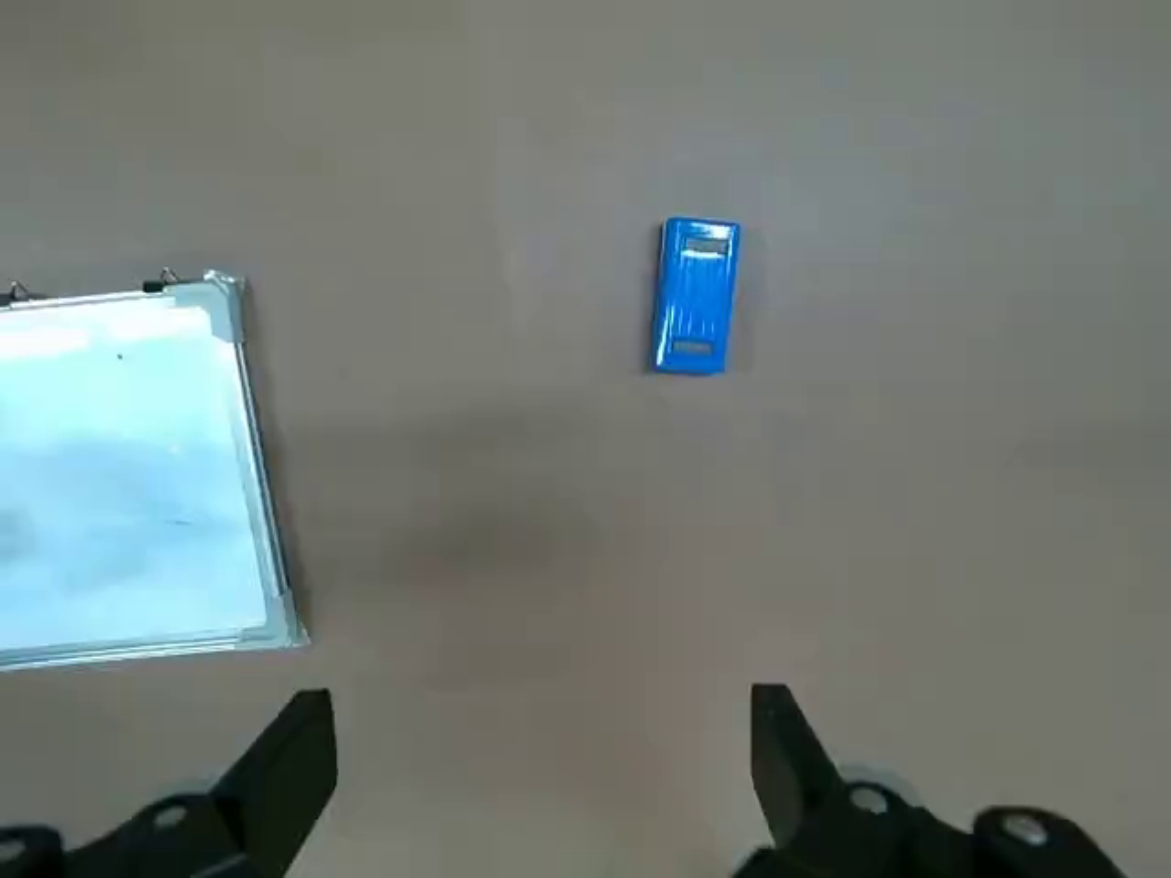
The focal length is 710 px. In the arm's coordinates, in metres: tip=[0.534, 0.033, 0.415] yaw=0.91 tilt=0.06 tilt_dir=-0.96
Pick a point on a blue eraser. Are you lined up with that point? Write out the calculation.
Blue eraser: at (701, 247)
Going straight down, the gripper lands at: (587, 424)
Error right in the image ~ 0.083 m
Error up in the image ~ 0.130 m
Image right, in the arm's axes = (cos(yaw), sin(yaw)) = (cos(0.91), sin(0.91)) = (0.614, 0.790)
Image up, in the arm's axes = (-sin(yaw), cos(yaw)) = (-0.790, 0.614)
Move = error right * image right + error up * image up = 0.083 * (0.614, 0.790) + 0.130 * (-0.790, 0.614) = (-0.052, 0.145) m
Goal = tip + move = (0.534, 0.033) + (-0.052, 0.145) = (0.482, 0.178) m
Distance to move = sqrt((-0.052)**2 + 0.145**2) = 0.154 m
Lined up (within 0.02 m)? 0.154 >= 0.02, so no
